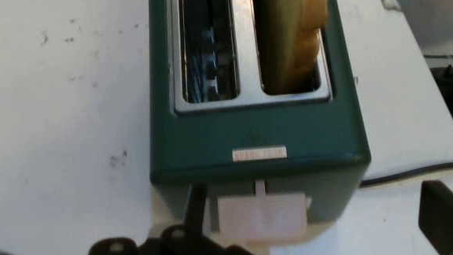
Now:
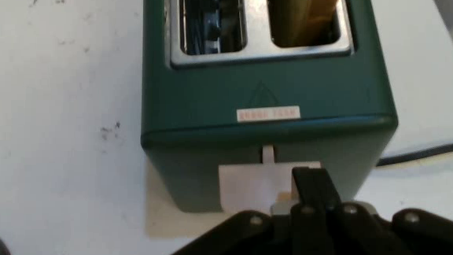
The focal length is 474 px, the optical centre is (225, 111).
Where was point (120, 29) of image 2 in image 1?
[125, 64]
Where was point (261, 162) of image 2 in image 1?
[254, 194]
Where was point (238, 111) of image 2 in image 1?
[234, 151]
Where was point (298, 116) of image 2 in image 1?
[285, 155]
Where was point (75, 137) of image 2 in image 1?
[86, 166]
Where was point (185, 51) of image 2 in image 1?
[187, 98]
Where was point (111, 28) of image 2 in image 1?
[117, 64]
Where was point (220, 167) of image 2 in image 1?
[219, 199]
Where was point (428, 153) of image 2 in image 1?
[407, 175]
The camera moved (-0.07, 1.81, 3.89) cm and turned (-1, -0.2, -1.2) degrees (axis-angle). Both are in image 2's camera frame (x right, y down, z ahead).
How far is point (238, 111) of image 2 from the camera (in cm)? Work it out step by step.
Same point in image 1: (234, 151)
Lens distortion: small
With the camera's turn undone = (234, 151) rotated by (1, 0.2, 1.2) degrees = (235, 143)
Shift in y = 143 - 111 = 32 px
Pixels from centre = 143 - 111 = 32 px
Depth = (focal length * move down - pixels from centre * move ahead) / shift = (474 * 1.81 - 32 * 3.89) / 32 = (857.94 - 124.48) / 32 = 733.46 / 32 = 22.9 cm
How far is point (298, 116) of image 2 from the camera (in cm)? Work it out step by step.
Same point in image 1: (285, 155)
Lens distortion: small
With the camera's turn undone = (285, 155) rotated by (1, 0.2, 1.2) degrees = (286, 148)
Shift in y = 148 - 116 = 32 px
Pixels from centre = 148 - 111 = 37 px
Depth = (focal length * move down - pixels from centre * move ahead) / shift = (474 * 1.81 - 37 * 3.89) / 32 = (857.94 - 143.93) / 32 = 714.01 / 32 = 22.3 cm
